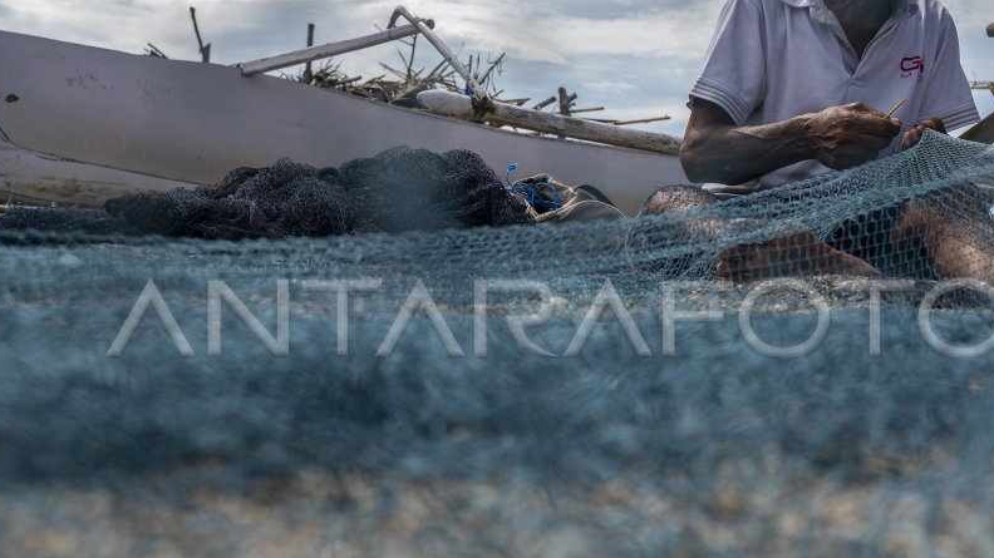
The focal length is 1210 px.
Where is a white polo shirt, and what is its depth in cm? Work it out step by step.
Location: (823, 65)
Edges: (707, 57), (963, 72)
Size in the image = √((963 - 707)² + (72 - 57)²) = 256 px
Real size ≈ 48.5 cm
Depth = focal length × real size / size in the image = 1210 × 48.5 / 256 = 229.2 cm
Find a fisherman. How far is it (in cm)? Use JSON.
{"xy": [842, 77], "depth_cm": 228.0}
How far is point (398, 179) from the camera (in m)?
2.400
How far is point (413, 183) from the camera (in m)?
2.390
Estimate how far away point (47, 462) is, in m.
0.864
